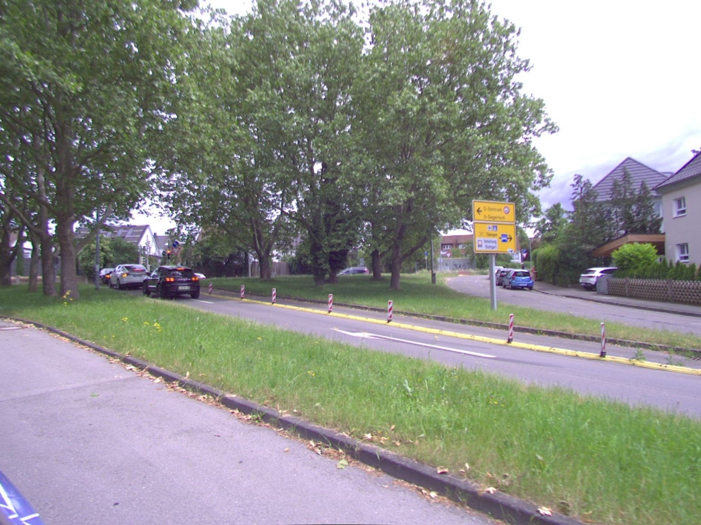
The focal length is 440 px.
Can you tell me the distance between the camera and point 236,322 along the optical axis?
10.9 m

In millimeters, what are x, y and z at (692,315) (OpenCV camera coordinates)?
(13883, 2082, 18069)

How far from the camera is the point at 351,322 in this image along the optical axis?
537 inches

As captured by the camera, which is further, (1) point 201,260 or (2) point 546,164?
(1) point 201,260

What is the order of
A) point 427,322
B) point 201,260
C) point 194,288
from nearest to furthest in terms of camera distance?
point 427,322 < point 194,288 < point 201,260

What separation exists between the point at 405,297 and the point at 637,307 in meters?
11.2

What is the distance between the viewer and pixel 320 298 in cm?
2127

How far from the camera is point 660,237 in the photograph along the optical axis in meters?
29.0

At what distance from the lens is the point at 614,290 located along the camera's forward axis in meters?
27.0

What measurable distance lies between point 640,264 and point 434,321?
710 inches

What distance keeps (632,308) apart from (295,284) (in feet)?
70.8

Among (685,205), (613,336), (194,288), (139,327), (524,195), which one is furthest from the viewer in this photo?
(685,205)

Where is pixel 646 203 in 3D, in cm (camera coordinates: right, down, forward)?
(2185, -425, 3279)

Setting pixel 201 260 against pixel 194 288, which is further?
pixel 201 260

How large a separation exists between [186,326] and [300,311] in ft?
22.9

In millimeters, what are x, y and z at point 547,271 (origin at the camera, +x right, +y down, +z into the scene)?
(17311, 779, 38789)

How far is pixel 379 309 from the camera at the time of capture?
57.4 feet

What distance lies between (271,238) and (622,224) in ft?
87.9

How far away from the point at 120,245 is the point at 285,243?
31.8 m

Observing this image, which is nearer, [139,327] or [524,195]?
[139,327]

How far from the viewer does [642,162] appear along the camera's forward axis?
37.9 meters

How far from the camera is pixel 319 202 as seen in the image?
2519 cm

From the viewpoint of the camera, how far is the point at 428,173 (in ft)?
76.8
